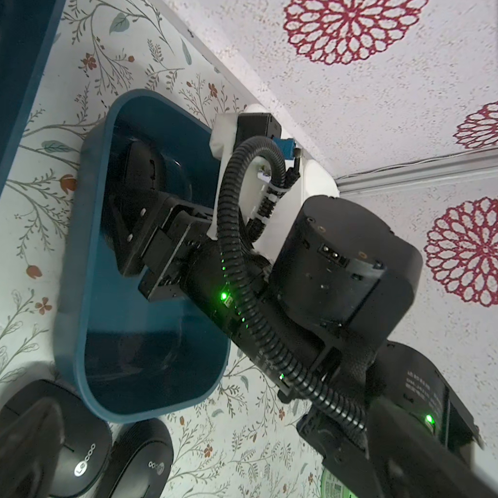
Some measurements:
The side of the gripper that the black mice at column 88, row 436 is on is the left.
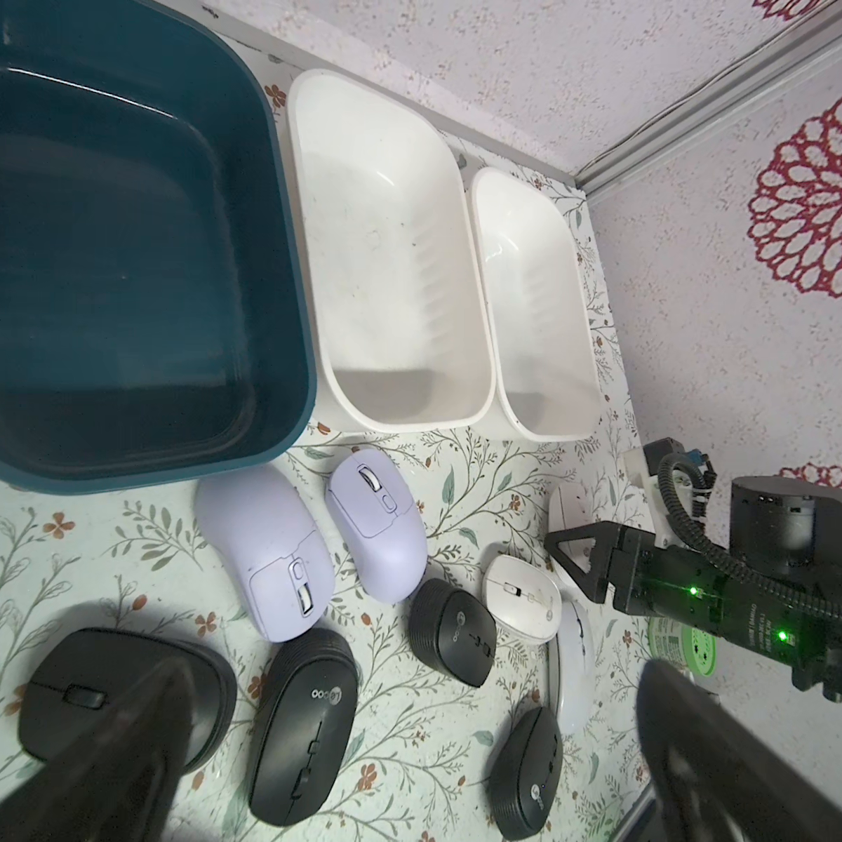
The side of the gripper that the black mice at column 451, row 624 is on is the right.
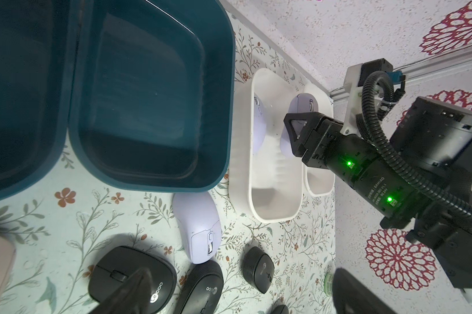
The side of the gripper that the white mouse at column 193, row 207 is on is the left.
